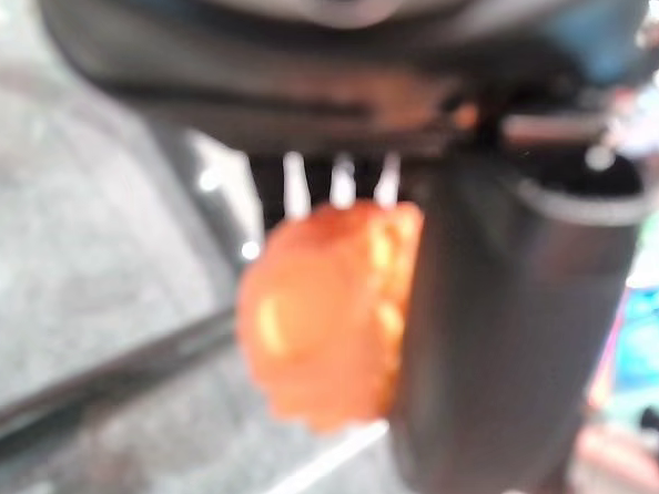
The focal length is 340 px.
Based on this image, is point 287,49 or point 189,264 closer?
point 287,49

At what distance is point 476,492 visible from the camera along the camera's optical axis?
7.4 centimetres

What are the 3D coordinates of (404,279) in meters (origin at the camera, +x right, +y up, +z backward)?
(0.023, -0.010, -0.100)

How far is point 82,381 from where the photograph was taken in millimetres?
203

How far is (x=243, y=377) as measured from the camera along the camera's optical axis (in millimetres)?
623

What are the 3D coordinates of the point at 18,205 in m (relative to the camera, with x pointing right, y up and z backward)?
(-0.453, 0.060, -0.513)

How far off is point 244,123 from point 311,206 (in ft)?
0.21

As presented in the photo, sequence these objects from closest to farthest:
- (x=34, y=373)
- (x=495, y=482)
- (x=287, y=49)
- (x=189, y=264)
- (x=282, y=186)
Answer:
1. (x=287, y=49)
2. (x=495, y=482)
3. (x=282, y=186)
4. (x=34, y=373)
5. (x=189, y=264)

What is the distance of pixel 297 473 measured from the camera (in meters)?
0.61

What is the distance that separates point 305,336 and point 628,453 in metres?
0.15

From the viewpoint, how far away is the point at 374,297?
9.7 centimetres

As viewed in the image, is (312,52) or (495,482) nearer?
(312,52)

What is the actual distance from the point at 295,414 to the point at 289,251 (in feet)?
0.18

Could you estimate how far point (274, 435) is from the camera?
23.99 inches

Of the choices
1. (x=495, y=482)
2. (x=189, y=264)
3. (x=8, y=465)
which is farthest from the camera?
(x=189, y=264)

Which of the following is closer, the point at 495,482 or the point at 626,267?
the point at 626,267

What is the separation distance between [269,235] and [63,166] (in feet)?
2.04

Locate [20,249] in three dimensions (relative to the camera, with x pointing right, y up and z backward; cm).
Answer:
(-43.1, -0.4, -49.0)

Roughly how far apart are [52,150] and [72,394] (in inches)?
21.83

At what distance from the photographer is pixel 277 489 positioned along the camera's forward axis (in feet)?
1.88

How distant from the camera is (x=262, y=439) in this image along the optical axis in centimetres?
59.5

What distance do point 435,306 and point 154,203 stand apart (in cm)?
70.0

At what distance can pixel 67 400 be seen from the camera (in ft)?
0.64
